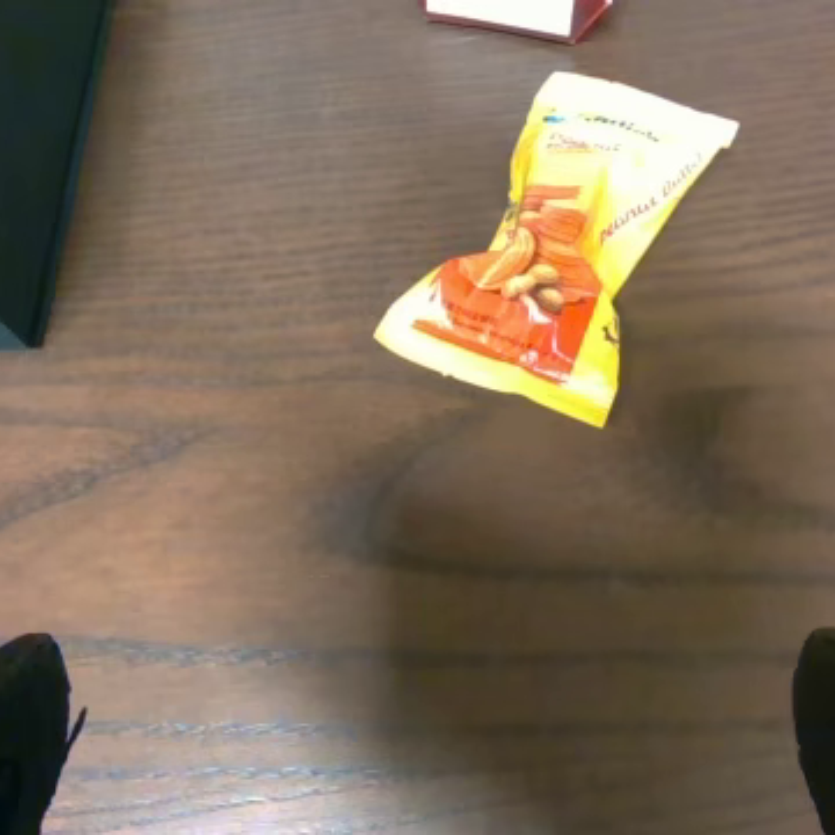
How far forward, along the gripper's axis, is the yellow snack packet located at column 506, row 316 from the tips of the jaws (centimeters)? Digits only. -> 12
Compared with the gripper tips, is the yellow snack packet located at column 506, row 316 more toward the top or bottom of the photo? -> top
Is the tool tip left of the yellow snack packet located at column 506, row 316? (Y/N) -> Y
